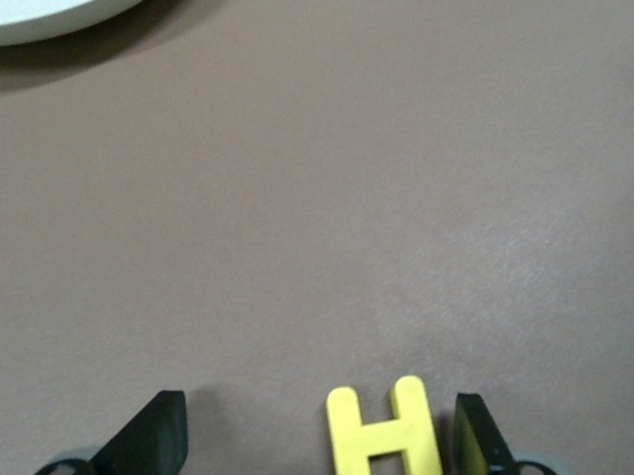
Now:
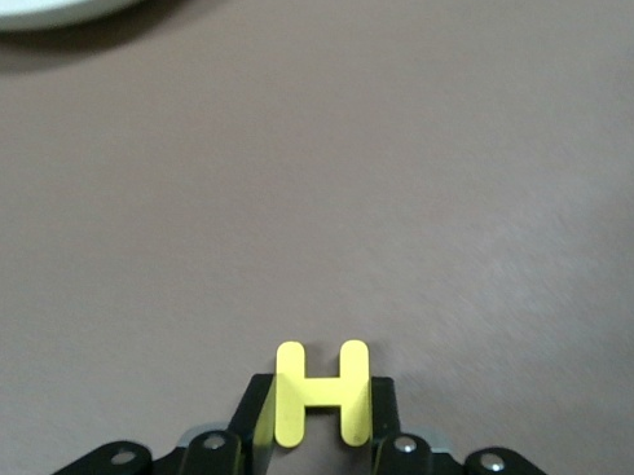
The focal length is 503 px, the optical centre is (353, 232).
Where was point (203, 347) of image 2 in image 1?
[224, 378]
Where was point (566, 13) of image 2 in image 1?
[561, 13]
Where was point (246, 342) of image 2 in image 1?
[270, 369]
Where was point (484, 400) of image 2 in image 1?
[530, 411]
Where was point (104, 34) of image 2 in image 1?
[85, 49]
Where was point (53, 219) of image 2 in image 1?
[43, 249]
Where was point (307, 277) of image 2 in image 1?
[329, 294]
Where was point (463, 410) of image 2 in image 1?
[510, 424]
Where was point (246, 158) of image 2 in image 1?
[252, 172]
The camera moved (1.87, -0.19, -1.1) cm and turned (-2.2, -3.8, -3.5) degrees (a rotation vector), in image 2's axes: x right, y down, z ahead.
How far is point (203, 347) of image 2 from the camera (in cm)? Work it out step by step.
Same point in image 1: (224, 378)
Lens distortion: small
Corrected for the turn = (224, 378) rotated by (2.2, 3.8, 3.5) degrees = (252, 348)
Parallax in x = 252 − 203 = 49 px
Pixels from centre = 252 − 353 = -101 px
Depth = (focal length × move right − pixels from centre × move ahead) / parallax = (503 × 1.87 − (-101) × (-1.1)) / 49 = (940.61 − 111.1) / 49 = 829.51 / 49 = 16.9 cm
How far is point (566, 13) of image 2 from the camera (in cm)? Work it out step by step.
Same point in image 1: (561, 13)
Lens distortion: small
Corrected for the turn = (561, 13) rotated by (2.2, 3.8, 3.5) degrees = (620, -3)
Parallax in x = 620 − 566 = 54 px
Pixels from centre = 620 − 353 = 267 px
Depth = (focal length × move right − pixels from centre × move ahead) / parallax = (503 × 1.87 − 267 × (-1.1)) / 54 = (940.61 − (-293.7)) / 54 = 1234.31 / 54 = 22.9 cm
